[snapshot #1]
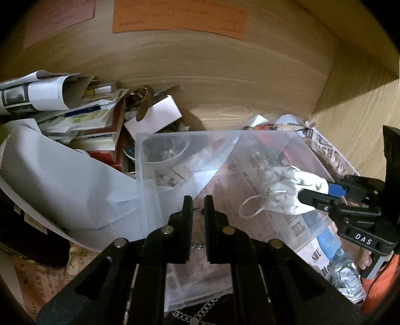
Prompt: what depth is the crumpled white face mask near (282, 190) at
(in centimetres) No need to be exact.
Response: The camera's distance to the crumpled white face mask near (282, 190) comes out to 17 cm.

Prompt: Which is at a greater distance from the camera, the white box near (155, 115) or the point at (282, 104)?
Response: Looking at the white box near (155, 115) and the point at (282, 104), the one further back is the point at (282, 104).

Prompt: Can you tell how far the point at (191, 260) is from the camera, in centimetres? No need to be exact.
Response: The estimated depth of the point at (191, 260) from the camera is 15 cm.

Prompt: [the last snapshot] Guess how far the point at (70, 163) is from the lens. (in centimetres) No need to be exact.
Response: The distance from the camera to the point at (70, 163) is 11 cm.

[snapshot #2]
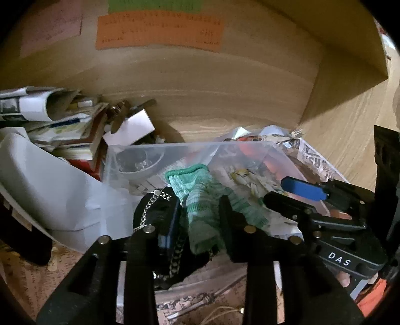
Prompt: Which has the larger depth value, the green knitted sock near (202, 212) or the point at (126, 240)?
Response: From the camera's viewpoint, the farther of the green knitted sock near (202, 212) and the point at (126, 240) is the green knitted sock near (202, 212).

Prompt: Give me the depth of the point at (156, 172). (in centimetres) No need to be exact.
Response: From where the picture was taken, the point at (156, 172) is about 23 cm away.

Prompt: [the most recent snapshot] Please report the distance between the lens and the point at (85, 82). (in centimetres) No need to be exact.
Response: From where the picture was taken, the point at (85, 82) is about 17 cm away.

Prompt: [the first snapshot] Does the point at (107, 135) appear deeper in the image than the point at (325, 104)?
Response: Nope.

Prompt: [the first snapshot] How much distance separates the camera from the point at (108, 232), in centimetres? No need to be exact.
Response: The camera sees the point at (108, 232) at a depth of 14 cm.

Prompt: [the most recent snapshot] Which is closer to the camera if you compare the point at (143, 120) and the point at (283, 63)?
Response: Between the point at (283, 63) and the point at (143, 120), the nearer to the camera turns out to be the point at (143, 120).

